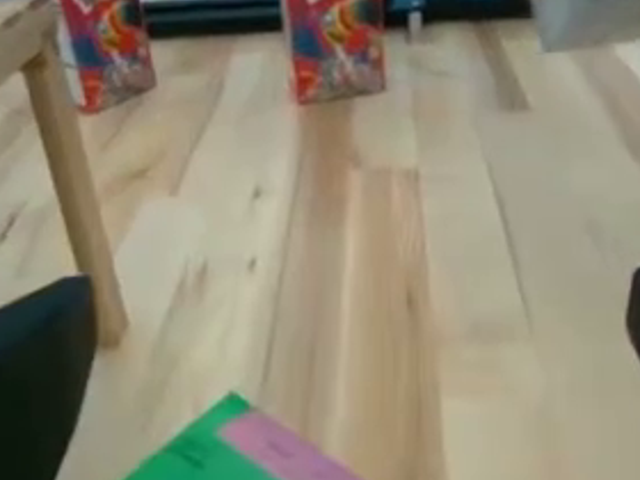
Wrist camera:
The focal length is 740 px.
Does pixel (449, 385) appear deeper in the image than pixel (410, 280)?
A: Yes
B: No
B: No
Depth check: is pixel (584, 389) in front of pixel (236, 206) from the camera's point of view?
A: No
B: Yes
B: Yes
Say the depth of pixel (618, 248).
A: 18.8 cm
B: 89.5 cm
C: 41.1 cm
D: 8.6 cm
C: 41.1 cm
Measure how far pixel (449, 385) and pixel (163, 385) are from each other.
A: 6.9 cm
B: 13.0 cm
B: 13.0 cm
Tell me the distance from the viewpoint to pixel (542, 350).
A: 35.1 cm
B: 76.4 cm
A: 35.1 cm
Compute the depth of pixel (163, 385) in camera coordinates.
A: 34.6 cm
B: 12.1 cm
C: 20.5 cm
A: 34.6 cm
